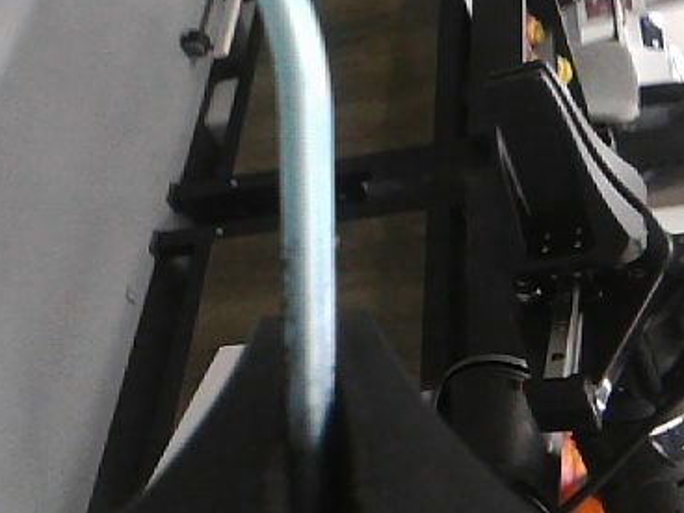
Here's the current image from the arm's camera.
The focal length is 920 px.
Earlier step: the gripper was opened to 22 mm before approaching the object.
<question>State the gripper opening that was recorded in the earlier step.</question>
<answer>The gripper was opened to 22 mm.</answer>
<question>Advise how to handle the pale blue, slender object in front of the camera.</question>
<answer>Grip it gently but securely.</answer>
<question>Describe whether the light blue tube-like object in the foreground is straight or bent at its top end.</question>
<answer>It is bent, curving to the left at its top end.</answer>
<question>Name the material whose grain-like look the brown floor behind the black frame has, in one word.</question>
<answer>Wood</answer>
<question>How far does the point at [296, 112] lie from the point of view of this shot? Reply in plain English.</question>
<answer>Roughly 0.094 meters from the viewpoint.</answer>
